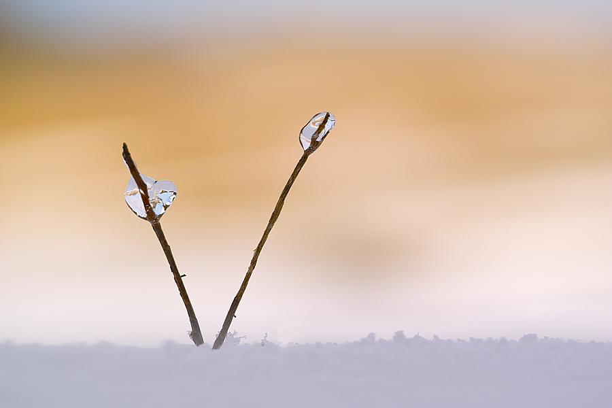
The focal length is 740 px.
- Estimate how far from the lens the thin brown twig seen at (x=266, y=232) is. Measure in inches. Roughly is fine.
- 3 inches.
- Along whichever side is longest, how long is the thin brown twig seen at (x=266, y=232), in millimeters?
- 30 millimeters.
